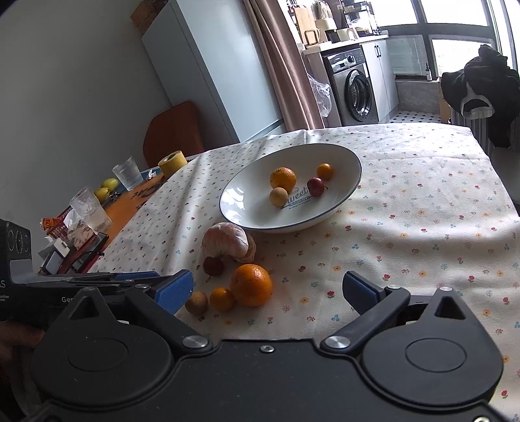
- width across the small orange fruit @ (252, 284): 0.042 m
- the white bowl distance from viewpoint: 0.369 m
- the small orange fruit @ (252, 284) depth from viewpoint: 0.222 m
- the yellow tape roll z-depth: 0.649 m
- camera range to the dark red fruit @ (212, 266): 0.285 m
